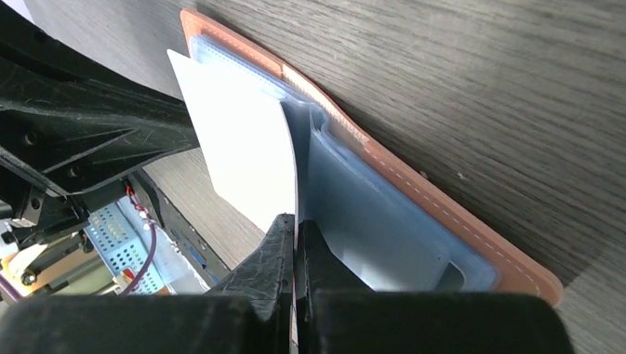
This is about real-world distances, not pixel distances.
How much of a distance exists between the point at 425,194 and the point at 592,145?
0.134ft

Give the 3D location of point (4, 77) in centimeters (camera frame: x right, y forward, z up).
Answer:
(-11.6, 14.8, 3.7)

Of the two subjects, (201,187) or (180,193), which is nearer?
(201,187)

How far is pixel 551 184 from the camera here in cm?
8.3

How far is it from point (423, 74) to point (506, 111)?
21mm

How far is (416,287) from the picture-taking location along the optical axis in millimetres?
121

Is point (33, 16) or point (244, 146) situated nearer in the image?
point (244, 146)

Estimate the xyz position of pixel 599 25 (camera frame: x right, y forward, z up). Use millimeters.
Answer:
(45, 64, 24)

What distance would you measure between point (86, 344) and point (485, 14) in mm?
81

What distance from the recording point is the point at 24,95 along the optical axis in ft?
0.499

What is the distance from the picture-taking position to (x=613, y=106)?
0.223 ft

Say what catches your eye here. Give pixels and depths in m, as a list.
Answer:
- pale grey-white plastic credit card [239,145]: 0.173 m

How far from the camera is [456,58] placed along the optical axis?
0.086 meters

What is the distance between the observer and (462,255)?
103mm

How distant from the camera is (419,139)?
105 millimetres

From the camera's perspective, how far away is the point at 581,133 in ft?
0.242

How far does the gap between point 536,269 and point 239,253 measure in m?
0.241

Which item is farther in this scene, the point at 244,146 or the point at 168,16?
the point at 168,16
